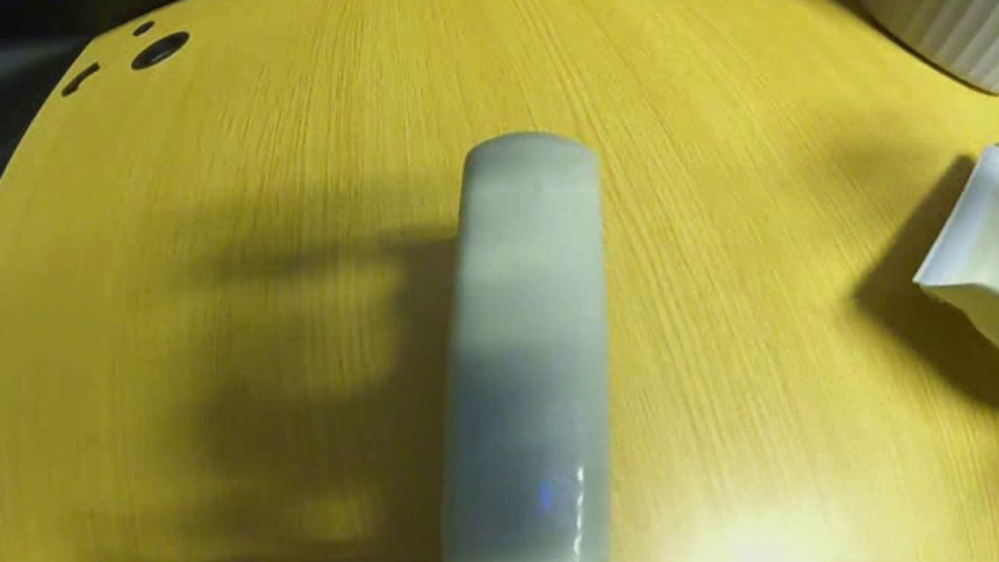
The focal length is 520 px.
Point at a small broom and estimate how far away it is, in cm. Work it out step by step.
Location: (528, 402)
Edge pixels: (442, 529), (610, 529)
Size in pixels = 610 − 442 = 168 px
True size ≈ 3.5 cm
Depth = focal length × true size ÷ size in pixels = 520 × 3.5 ÷ 168 = 10.8 cm
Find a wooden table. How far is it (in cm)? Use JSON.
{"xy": [257, 287], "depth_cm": 19.1}
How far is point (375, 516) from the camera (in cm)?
16.0
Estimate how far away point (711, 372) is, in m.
0.173
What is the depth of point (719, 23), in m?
0.253
